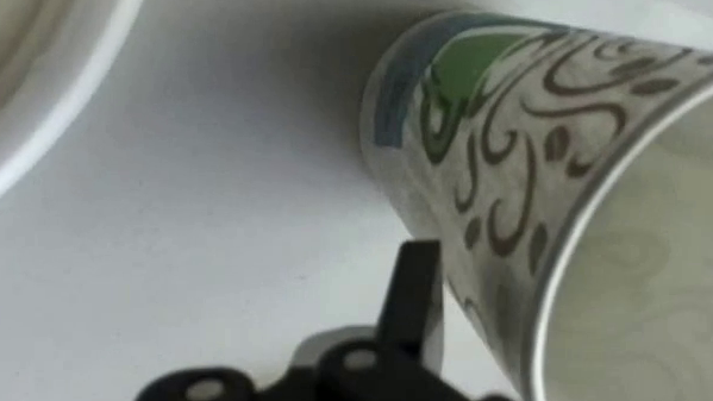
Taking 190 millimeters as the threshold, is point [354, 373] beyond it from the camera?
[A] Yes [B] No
B

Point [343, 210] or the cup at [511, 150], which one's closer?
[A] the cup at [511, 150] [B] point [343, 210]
A

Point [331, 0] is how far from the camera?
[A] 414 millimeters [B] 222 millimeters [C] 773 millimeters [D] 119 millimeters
B

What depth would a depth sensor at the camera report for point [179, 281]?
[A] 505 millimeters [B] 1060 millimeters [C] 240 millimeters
C

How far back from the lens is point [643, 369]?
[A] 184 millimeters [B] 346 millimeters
A

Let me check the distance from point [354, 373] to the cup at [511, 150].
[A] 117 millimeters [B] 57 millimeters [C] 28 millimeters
B

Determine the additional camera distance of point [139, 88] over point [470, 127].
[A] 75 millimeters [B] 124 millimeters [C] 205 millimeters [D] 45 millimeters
D

